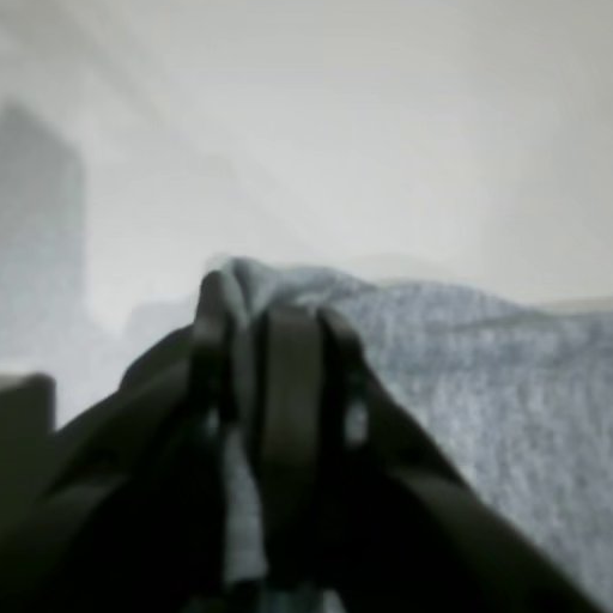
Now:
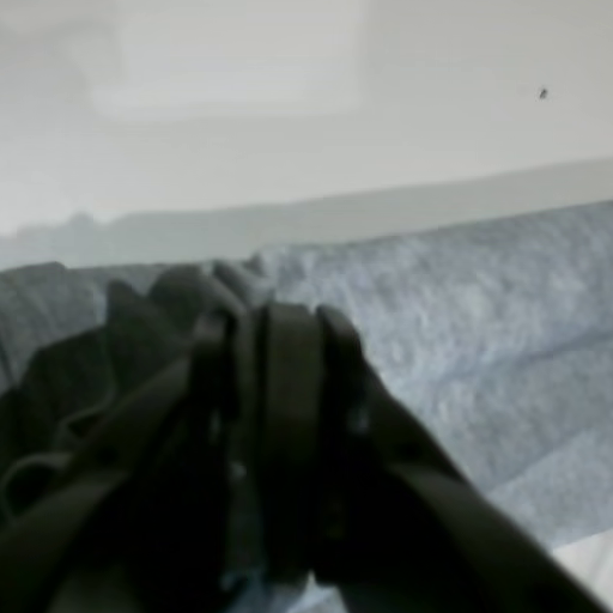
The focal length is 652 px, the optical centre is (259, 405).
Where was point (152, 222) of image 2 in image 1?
hidden
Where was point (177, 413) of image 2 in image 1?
on the gripper
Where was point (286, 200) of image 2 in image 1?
hidden
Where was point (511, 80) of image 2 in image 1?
out of view
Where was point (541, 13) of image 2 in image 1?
out of view
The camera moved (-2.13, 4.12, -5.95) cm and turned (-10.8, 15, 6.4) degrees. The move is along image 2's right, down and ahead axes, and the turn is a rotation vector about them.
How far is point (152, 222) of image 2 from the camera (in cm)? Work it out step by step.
Match in image 1: hidden, so can't triangulate
Depth by eye ≈ 17.0 cm
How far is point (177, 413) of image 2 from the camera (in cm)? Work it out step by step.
Match in image 1: it moves with the camera, so can't triangulate
Depth by eye ≈ 9.6 cm
